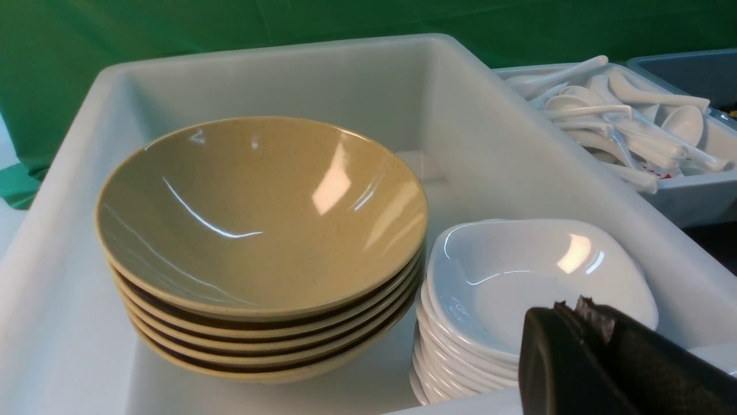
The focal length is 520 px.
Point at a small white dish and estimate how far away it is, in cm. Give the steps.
Pixel: (513, 266)
Edges: (432, 304), (631, 259)
Size in pixels = sqrt((631 - 432)**2 + (304 - 259)**2) = 204 px
Physical size ~ 13.2 cm
Distance = focal length * physical size / size in pixels = 520 * 13.2 / 204 = 33.6 cm
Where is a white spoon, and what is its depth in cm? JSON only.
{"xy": [528, 84], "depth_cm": 66.4}
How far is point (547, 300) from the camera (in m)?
0.338
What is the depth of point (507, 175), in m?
0.493
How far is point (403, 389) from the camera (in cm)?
39.6
